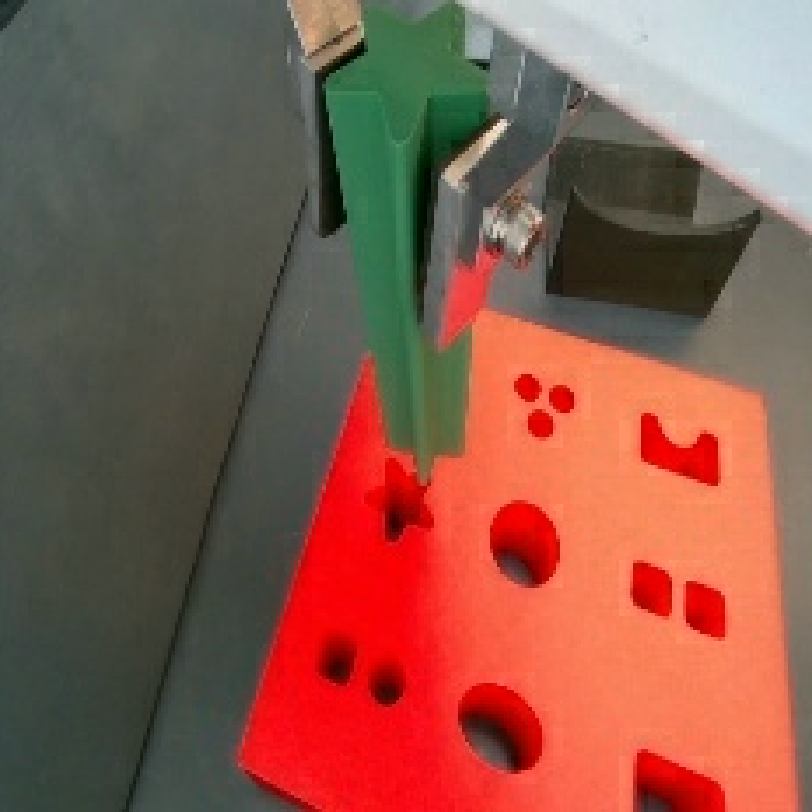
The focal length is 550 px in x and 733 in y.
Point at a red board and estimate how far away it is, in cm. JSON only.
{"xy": [589, 589], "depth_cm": 27.0}
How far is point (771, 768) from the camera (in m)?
0.233
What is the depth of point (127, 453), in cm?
31.3
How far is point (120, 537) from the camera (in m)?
0.299
